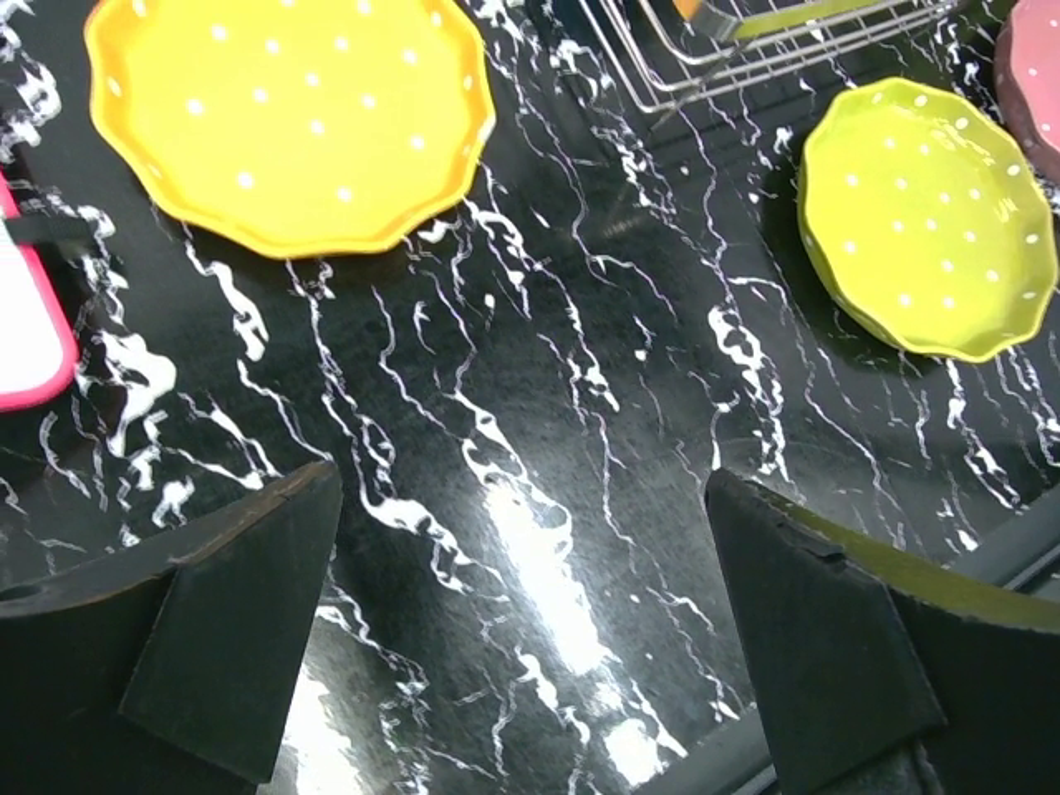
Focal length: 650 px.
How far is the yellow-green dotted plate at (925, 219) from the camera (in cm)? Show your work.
Physical size ≈ 19.3 cm
Edges: (857, 87), (991, 357)
Size in the image = √((991 - 857)² + (357 - 87)²) = 301 px
Distance from the camera = focal length · physical size / size in the image = 650 · 19.3 / 301 = 41.7 cm
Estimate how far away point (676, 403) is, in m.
0.366
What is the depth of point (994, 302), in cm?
42.7
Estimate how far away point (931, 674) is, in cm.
6.8
